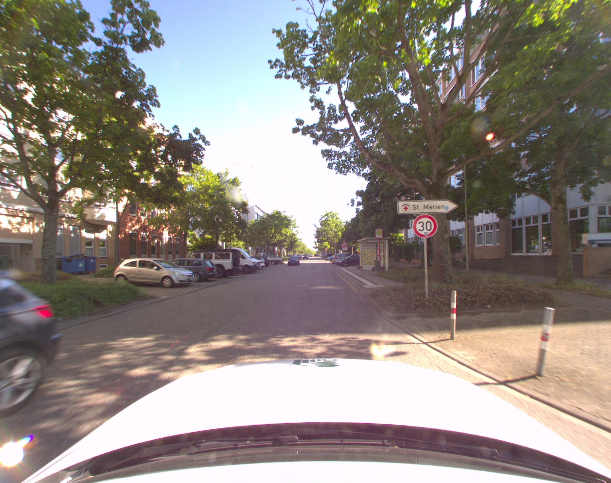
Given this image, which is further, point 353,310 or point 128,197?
point 128,197

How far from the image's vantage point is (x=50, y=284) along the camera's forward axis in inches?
138

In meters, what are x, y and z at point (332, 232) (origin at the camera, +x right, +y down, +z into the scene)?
(6.71, -2.11, 67.95)

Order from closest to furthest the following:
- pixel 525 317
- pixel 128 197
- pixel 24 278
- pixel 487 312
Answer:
pixel 24 278 < pixel 525 317 < pixel 487 312 < pixel 128 197

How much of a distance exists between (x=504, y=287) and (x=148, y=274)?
49.2ft

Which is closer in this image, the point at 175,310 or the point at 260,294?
the point at 175,310

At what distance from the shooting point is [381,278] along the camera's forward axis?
15.1m

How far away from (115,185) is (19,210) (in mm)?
13173

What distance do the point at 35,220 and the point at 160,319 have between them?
60.3ft

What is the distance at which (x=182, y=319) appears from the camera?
6776 mm

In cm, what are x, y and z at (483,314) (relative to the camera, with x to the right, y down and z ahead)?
(410, 167, 620)

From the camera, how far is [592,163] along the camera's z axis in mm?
9813

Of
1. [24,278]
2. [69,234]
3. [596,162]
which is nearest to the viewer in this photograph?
[24,278]

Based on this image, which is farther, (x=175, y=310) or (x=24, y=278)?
(x=175, y=310)

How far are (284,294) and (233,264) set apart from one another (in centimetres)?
1002

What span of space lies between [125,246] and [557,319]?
101 ft

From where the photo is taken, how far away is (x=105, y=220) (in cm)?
2266

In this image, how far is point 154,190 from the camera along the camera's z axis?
11.9 m

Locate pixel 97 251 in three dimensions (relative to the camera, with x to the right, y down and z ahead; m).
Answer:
(-17.27, 0.83, 23.46)

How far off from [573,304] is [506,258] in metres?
18.3

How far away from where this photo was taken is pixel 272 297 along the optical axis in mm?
9998

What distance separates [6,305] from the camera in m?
2.93

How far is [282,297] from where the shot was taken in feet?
33.0
